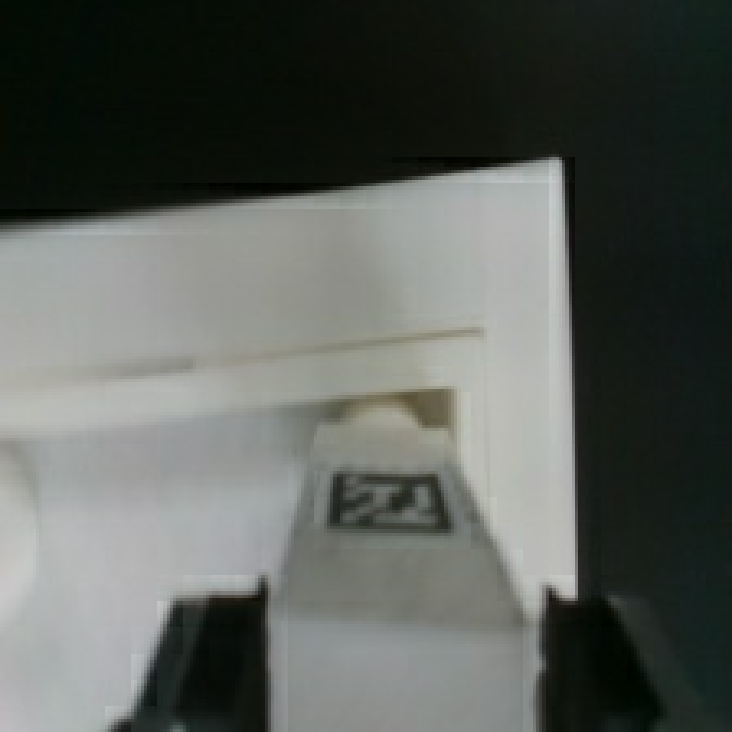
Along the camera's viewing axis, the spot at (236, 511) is 0.149 metres out.
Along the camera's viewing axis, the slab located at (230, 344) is 0.122 metres out.
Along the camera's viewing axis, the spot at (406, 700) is 0.060 metres out.
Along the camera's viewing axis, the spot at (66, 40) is 0.142 metres out.
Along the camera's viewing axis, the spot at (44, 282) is 0.122 metres out.
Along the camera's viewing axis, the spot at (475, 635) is 0.060 metres out.
